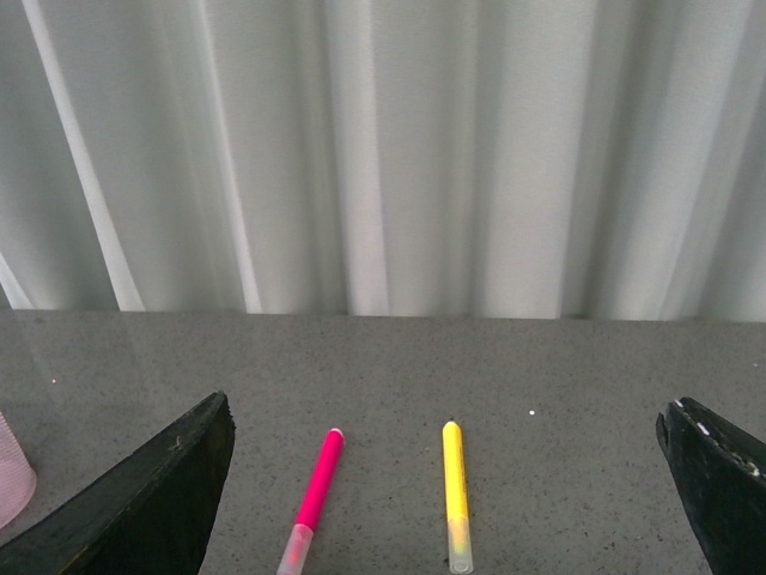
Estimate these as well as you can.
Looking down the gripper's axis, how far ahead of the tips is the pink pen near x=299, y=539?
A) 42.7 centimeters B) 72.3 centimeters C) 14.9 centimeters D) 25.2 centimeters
C

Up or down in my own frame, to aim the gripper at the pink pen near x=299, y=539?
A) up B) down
B

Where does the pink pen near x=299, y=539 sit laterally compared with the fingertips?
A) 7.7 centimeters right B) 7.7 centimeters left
B

